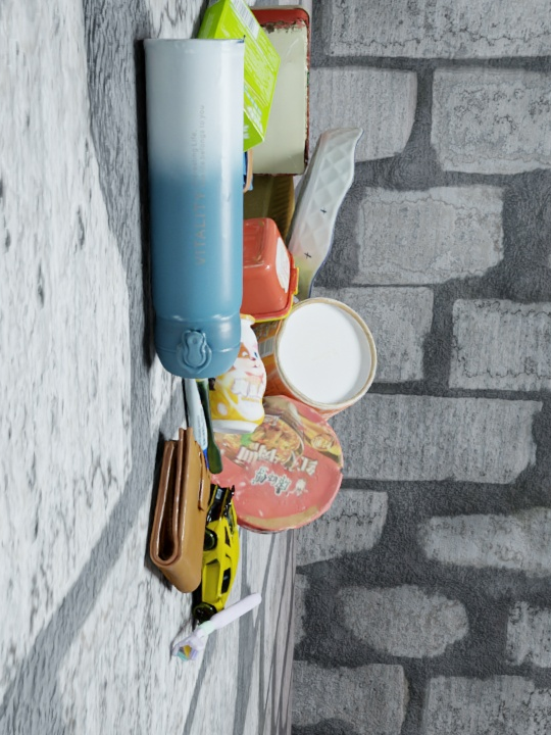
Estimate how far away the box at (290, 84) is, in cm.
98.4
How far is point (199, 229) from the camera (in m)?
0.582
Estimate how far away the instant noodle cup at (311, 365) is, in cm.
102.4
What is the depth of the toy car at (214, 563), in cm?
89.4
